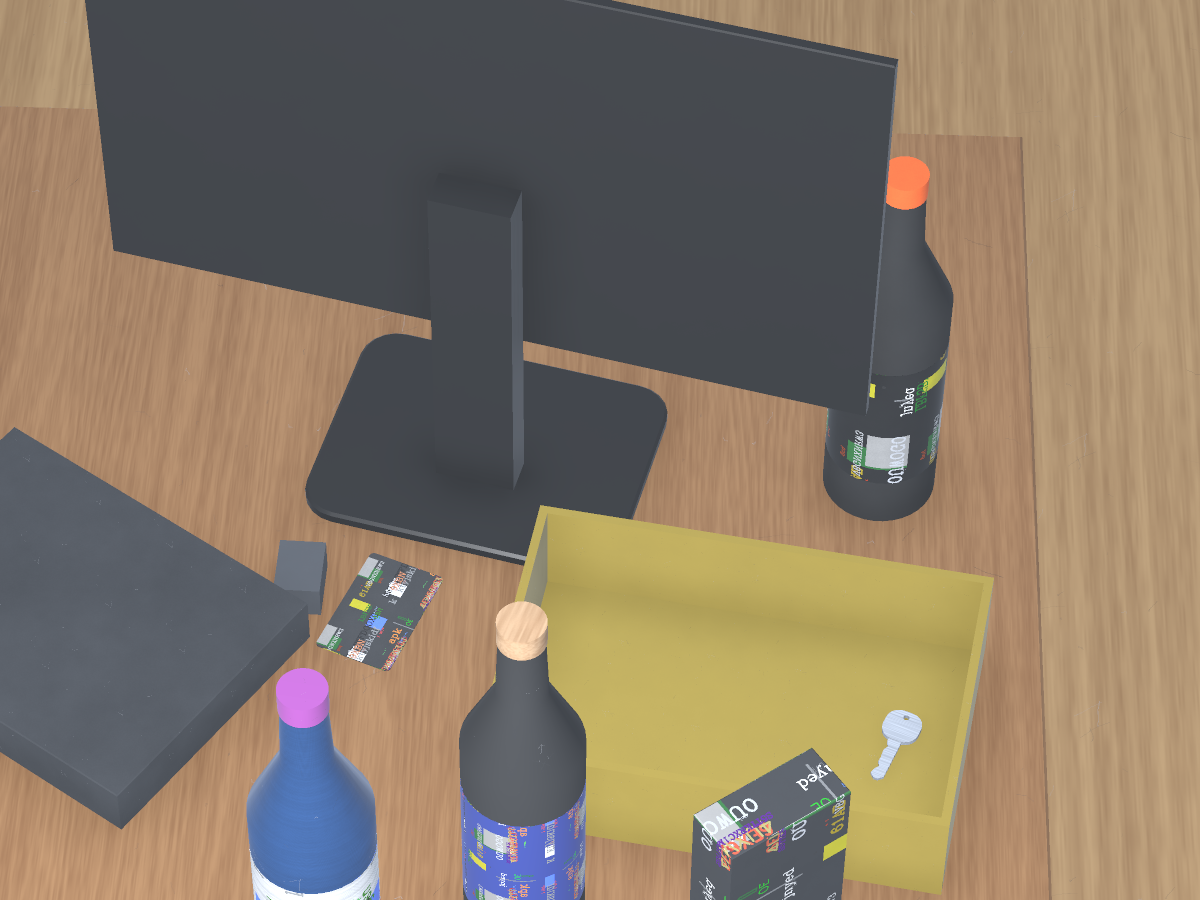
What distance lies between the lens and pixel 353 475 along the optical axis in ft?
9.729

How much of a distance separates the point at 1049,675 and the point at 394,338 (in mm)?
1022

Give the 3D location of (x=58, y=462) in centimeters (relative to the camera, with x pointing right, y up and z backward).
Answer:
(-36.3, -0.8, -293.5)

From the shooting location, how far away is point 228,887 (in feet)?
9.060

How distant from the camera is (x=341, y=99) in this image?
108.34 inches

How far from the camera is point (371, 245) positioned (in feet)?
9.350

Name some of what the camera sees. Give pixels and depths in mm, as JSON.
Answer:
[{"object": "monitor", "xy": [509, 224], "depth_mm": 2756}, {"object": "card", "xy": [379, 612], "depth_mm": 2902}]

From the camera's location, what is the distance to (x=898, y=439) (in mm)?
2891

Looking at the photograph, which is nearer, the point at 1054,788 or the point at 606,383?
the point at 606,383

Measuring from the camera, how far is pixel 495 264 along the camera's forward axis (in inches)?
109.78

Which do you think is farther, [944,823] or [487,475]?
[487,475]

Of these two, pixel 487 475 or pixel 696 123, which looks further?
pixel 487 475

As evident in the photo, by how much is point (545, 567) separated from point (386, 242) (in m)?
0.242

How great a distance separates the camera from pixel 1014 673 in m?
2.875

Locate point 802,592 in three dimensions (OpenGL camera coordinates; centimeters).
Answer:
(13.3, -9.4, -287.2)

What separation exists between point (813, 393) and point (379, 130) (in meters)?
0.332

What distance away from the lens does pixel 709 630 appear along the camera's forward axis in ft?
9.488

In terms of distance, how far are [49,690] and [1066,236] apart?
1.648m
